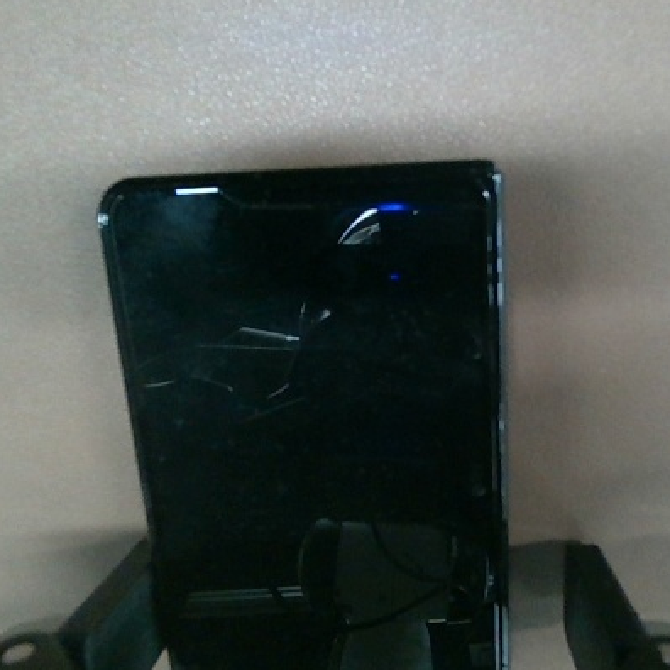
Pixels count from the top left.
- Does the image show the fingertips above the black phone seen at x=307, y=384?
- No.
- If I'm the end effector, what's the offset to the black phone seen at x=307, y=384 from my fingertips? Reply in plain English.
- Along the gripper's own axes, the black phone seen at x=307, y=384 is offset from the fingertips by 1.1 cm left, 5.2 cm up and 3.4 cm back.
